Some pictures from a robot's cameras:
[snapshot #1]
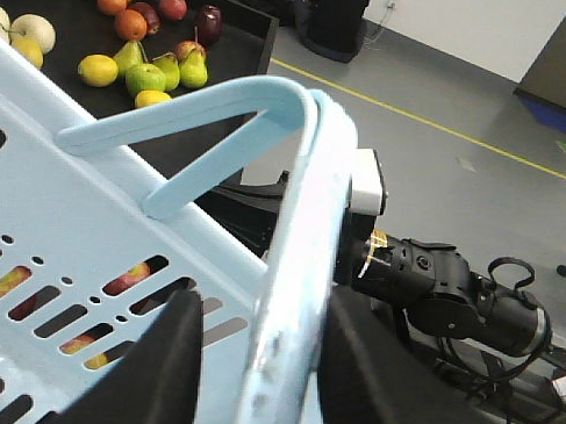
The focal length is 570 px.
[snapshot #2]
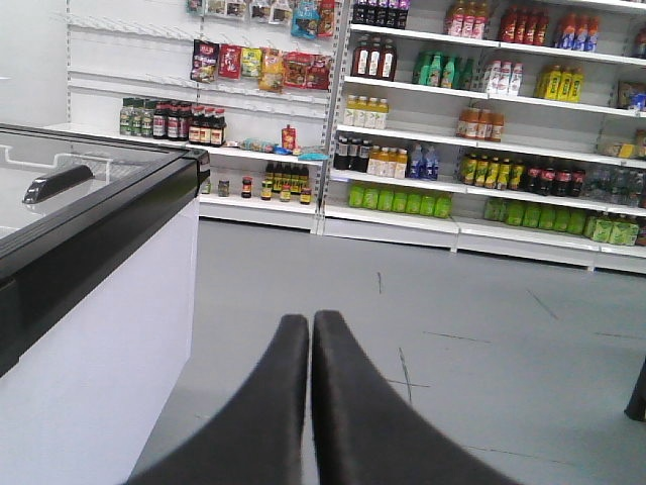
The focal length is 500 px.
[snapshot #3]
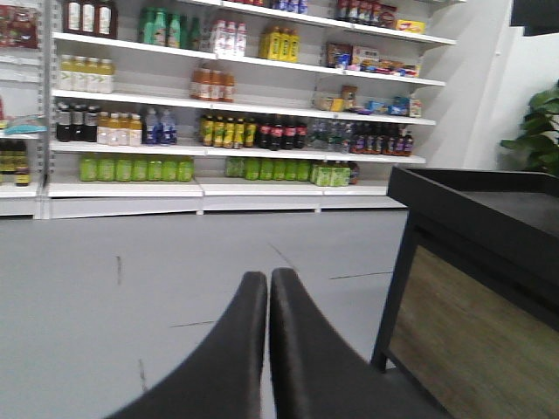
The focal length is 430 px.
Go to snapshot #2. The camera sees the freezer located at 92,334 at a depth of 64 centimeters.
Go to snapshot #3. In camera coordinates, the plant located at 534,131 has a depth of 308 centimeters.
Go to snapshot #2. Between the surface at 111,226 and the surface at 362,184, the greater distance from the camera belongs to the surface at 362,184.
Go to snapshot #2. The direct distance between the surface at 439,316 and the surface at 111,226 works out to 194 centimeters.
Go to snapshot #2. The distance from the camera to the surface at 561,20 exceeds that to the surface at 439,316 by 73 centimeters.
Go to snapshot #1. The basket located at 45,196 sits 23 centimeters from the camera.
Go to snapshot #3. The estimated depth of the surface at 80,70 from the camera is 238 centimeters.
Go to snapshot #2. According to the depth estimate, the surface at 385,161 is 319 centimeters from the camera.
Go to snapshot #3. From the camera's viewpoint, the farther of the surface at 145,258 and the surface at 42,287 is the surface at 145,258.
